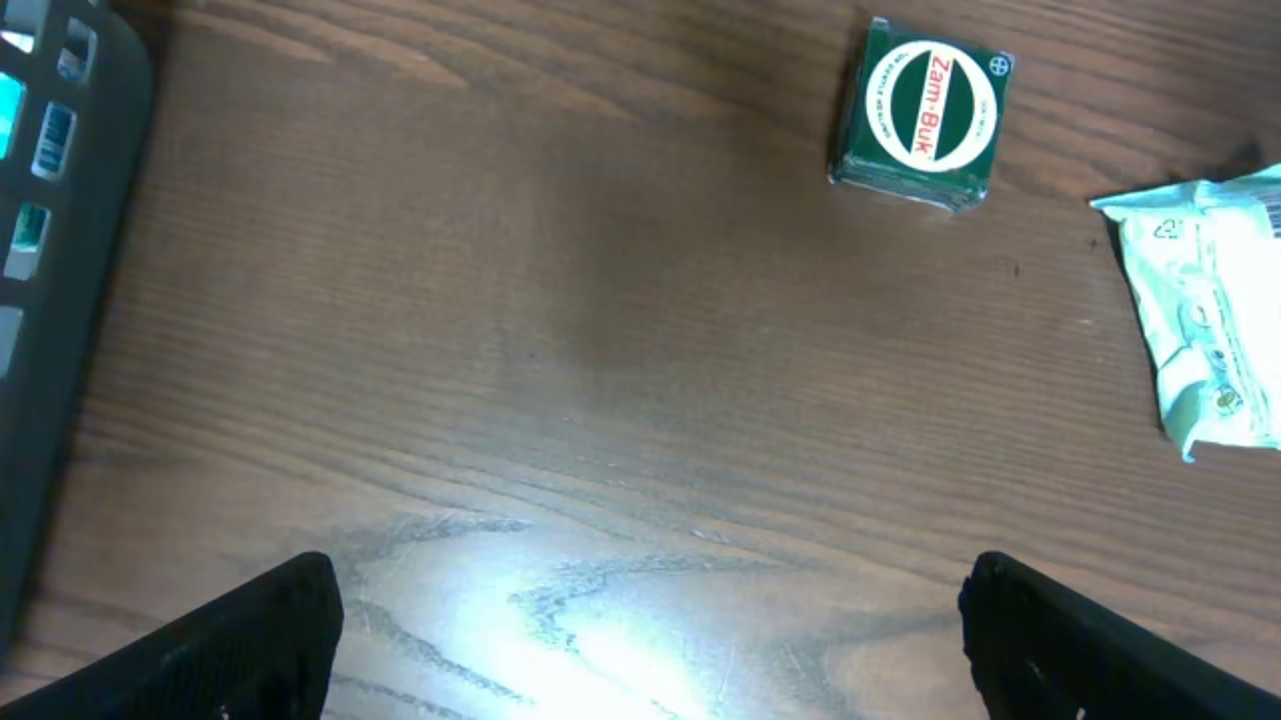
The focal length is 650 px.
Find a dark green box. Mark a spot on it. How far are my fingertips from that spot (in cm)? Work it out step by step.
Where the fingertips would meet: pixel (639, 591), depth ≈ 9.5 cm
Dark green box: pixel (917, 133), depth ≈ 26.6 cm
Ahead = object depth − fingertip depth = 26.6 − 9.5 = 17.1 cm
Right of the fingertips ≈ 11.2 cm
Down from the fingertips ≈ -12.8 cm
Total distance = √(ahead² + right² + down²) = √(17.1² + 11.2² + (-12.8)²) = 24.1 cm
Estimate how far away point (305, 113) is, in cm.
28.6
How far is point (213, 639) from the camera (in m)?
0.073
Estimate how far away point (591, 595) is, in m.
0.275
